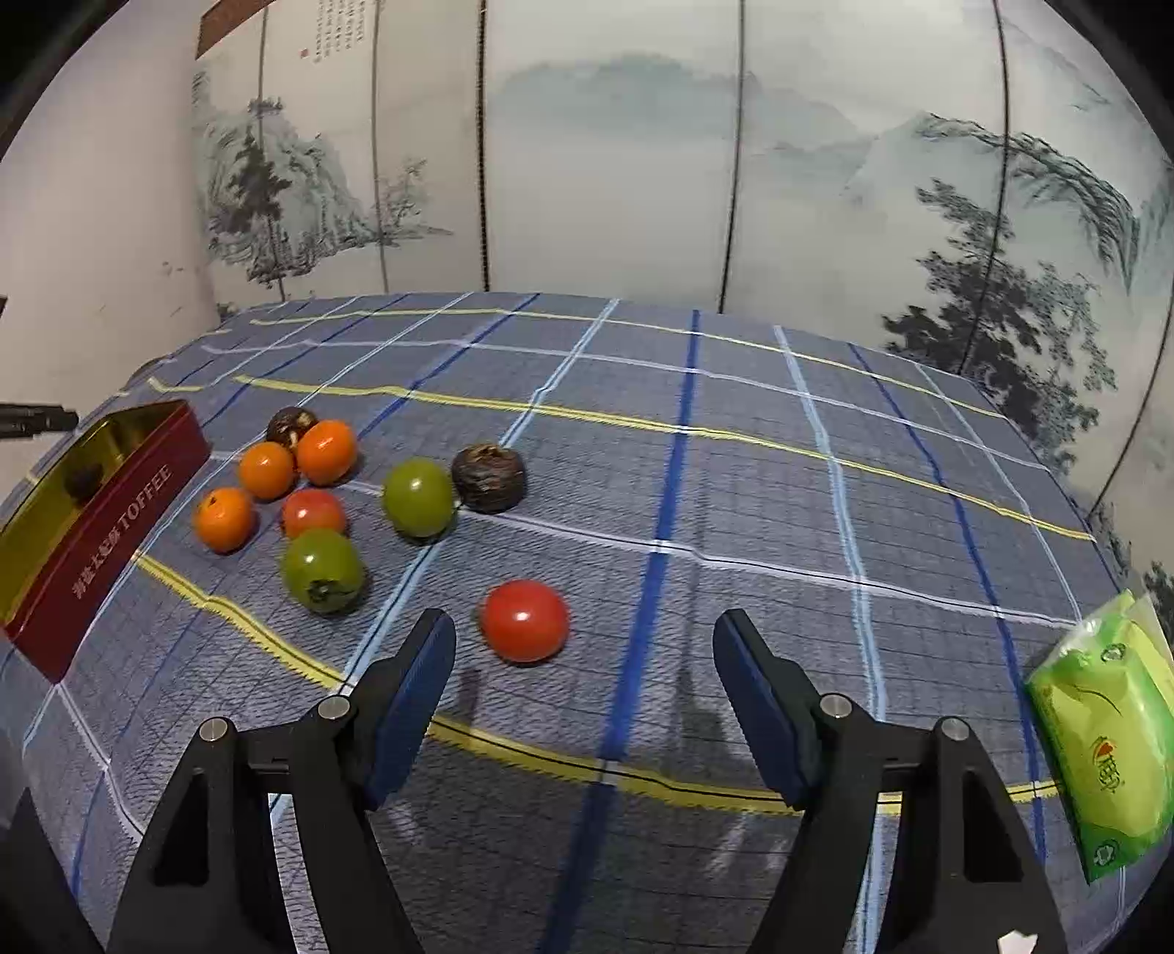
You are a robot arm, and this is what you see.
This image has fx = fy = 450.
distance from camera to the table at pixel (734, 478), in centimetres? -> 25.5 centimetres
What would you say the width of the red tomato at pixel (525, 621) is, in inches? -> 1.3 inches
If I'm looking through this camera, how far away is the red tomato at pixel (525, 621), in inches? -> 5.9 inches
